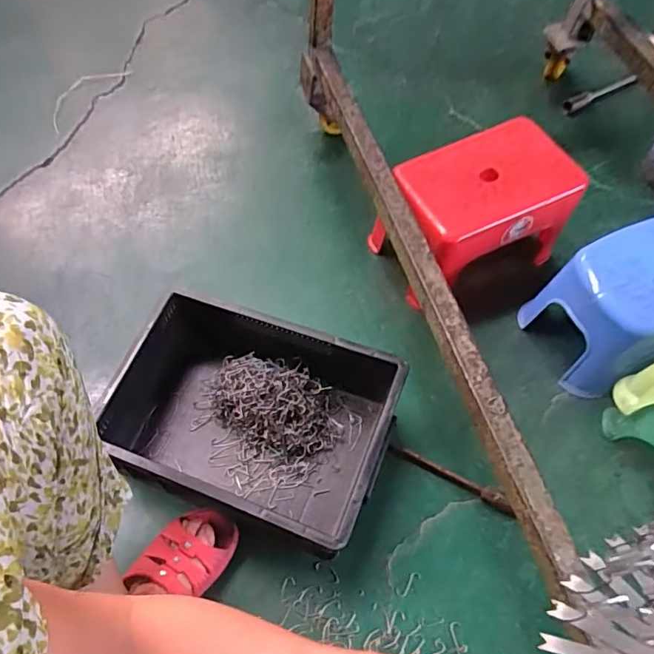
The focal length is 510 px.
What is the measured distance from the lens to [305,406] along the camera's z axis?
681mm

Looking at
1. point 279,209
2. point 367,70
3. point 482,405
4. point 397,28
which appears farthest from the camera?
point 397,28

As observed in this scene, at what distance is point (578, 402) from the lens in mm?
793

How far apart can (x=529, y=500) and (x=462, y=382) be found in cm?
14.6

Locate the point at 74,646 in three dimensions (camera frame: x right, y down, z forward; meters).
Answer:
(-0.134, 0.169, 0.233)

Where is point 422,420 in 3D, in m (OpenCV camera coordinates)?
(0.134, 0.140, 0.758)

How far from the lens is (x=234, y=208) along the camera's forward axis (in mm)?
967

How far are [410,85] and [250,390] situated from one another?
88.1 cm

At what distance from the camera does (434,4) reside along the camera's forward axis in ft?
4.780

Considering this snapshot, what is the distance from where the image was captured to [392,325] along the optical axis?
33.03 inches

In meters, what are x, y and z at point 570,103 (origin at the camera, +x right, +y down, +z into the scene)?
(0.465, -0.425, 1.186)

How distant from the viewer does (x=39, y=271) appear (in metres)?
0.855

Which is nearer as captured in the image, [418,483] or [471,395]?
[471,395]

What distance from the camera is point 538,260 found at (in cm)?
91.7

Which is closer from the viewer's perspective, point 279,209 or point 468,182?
point 468,182

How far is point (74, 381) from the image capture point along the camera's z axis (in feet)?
1.303

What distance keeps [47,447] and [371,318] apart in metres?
0.571

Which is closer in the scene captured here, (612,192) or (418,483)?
(418,483)

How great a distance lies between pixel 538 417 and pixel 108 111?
3.294ft

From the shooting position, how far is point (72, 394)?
393 mm

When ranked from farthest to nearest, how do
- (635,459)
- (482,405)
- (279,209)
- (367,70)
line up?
(367,70) > (279,209) > (635,459) > (482,405)

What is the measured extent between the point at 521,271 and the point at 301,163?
0.448 m

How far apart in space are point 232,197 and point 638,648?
2.844 feet
